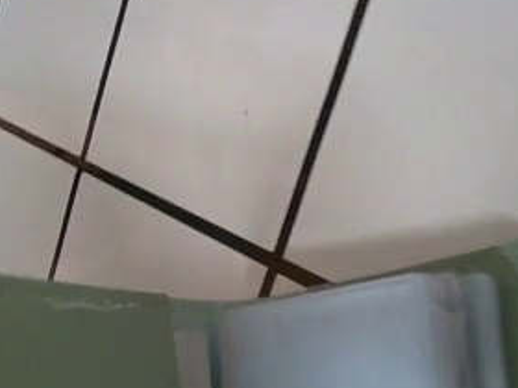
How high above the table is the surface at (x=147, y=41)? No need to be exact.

around 0.00 meters

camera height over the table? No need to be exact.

around 0.13 meters

